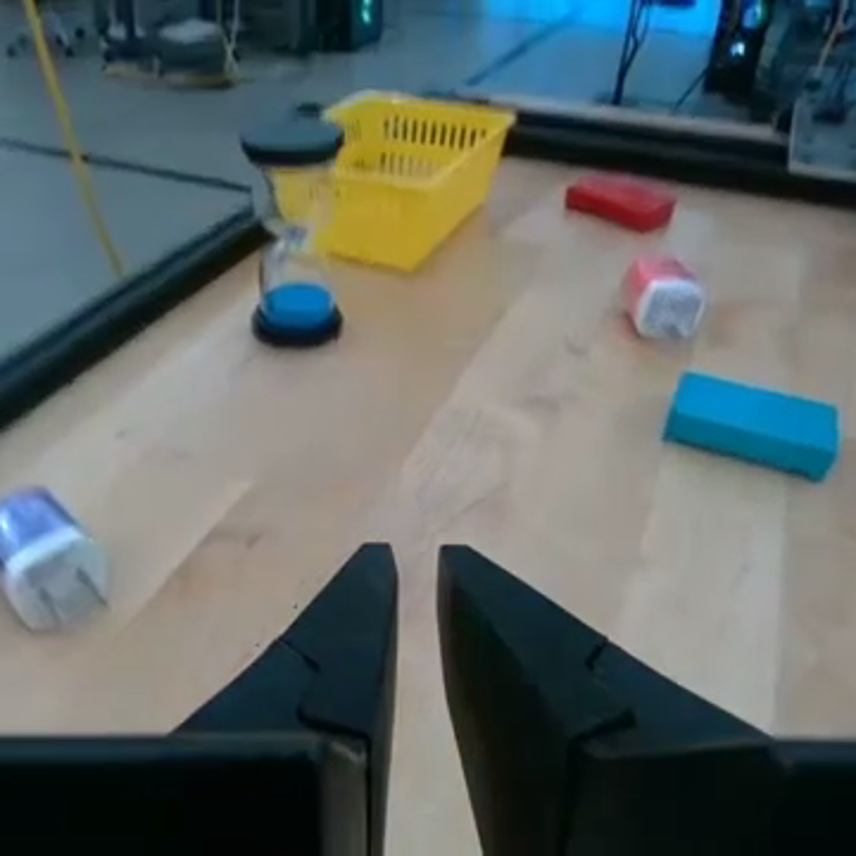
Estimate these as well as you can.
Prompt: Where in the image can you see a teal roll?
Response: not in this picture

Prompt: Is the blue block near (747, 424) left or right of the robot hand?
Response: right

